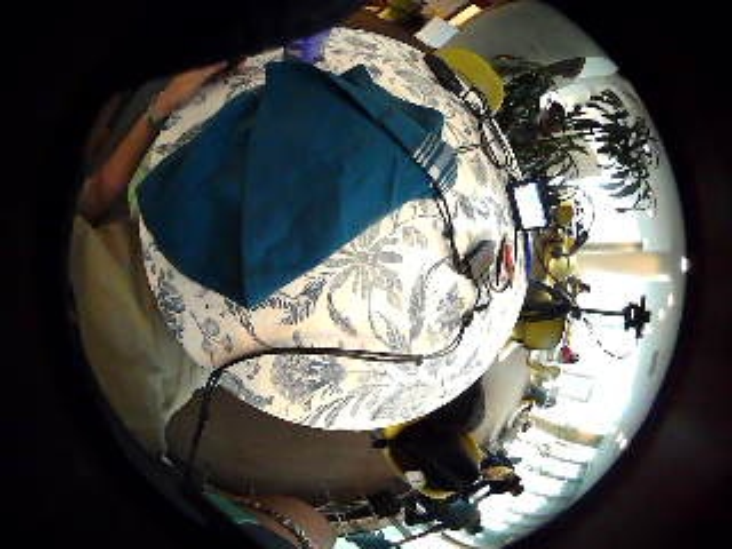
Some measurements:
depth of point 280,142 - 12.5 centimetres
far object point 287,207 vs point 360,204 - point 360,204
direct distance point 280,142–point 273,296 - 14.7 centimetres
